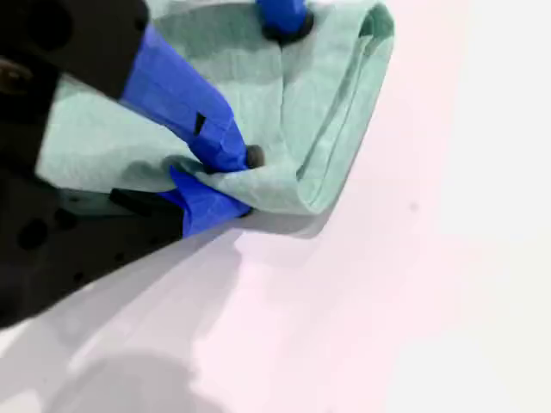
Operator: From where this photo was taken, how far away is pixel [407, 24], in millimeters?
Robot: 173mm
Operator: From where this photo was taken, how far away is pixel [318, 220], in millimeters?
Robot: 149mm
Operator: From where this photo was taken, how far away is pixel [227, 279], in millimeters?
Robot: 149mm
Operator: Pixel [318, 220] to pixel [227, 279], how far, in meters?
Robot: 0.047m
